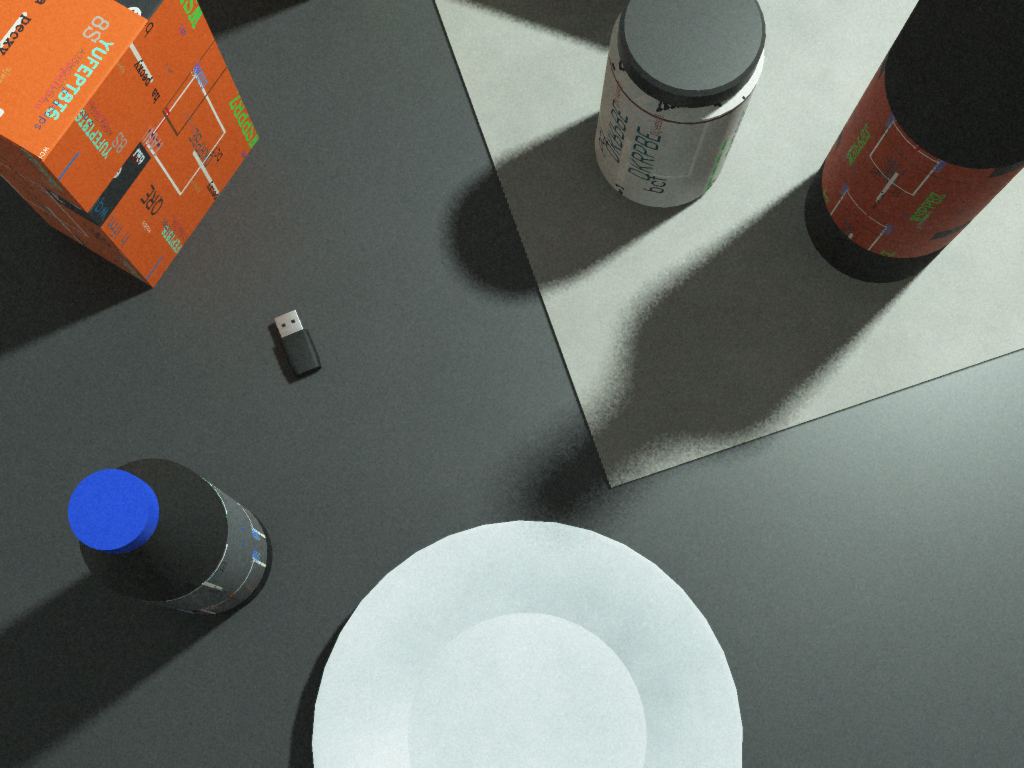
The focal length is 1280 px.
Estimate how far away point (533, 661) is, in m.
0.622
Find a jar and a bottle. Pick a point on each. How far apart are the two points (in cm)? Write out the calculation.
Jar: at (676, 95), depth ~ 55.6 cm
Bottle: at (170, 538), depth ~ 49.4 cm
Gap across the image ~ 27.5 cm
Depth gap = 55.6 - 49.4 = 6.2 cm
Straight-line distance = sqrt(gap across the image**2 + depth gap**2) = sqrt(27.5**2 + 6.2**2) = 28.2 cm
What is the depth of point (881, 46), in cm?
70.2
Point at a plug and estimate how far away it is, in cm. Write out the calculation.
Pixel: (297, 345)
Edge pixels: (284, 314), (309, 373)
Apparent span = sqrt((309 - 284)**2 + (373 - 314)**2) = 64 px
Physical span ~ 3.4 cm
Distance from the camera = focal length * physical span / apparent span = 1280 * 3.4 / 64 = 68.0 cm
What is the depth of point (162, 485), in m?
0.499
